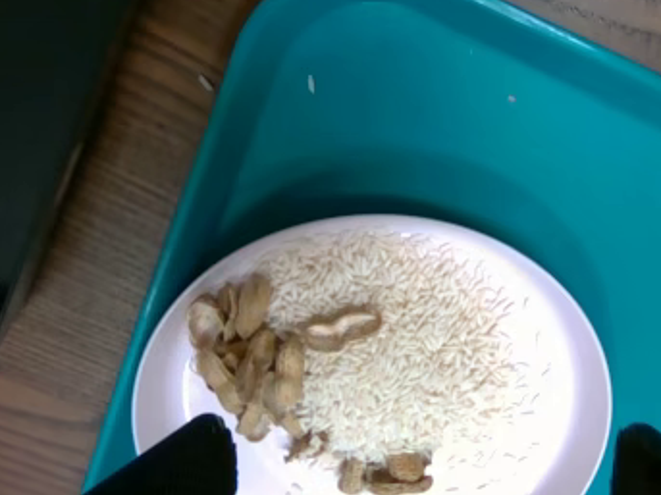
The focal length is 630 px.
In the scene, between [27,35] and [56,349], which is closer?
[27,35]

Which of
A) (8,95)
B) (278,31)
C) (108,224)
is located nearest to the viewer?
(278,31)

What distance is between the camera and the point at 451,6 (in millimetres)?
193

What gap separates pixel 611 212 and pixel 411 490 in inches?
5.40

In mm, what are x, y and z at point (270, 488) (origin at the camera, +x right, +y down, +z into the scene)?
(-25, 104, 281)

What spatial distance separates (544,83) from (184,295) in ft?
0.478

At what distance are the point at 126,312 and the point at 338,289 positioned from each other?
0.086 metres

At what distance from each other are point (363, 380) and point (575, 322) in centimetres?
8.3

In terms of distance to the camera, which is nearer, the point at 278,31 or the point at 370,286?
the point at 278,31

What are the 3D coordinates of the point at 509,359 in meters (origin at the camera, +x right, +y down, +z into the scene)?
(0.072, 0.045, 0.245)

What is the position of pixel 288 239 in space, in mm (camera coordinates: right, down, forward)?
(-14, -3, 227)

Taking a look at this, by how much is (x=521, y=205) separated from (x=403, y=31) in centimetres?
7.6

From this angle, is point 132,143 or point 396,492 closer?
point 132,143

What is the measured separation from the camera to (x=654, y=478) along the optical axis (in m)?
0.076

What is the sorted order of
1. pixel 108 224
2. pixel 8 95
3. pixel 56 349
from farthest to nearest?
pixel 56 349
pixel 108 224
pixel 8 95

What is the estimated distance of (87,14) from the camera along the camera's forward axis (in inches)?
8.32

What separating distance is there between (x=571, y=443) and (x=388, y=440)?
7.7cm

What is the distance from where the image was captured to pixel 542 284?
223 millimetres

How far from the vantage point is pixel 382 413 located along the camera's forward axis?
0.812 ft

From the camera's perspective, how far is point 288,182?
0.228m

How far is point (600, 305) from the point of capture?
241mm

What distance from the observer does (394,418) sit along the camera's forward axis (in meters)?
0.249

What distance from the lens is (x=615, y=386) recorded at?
10.06 inches
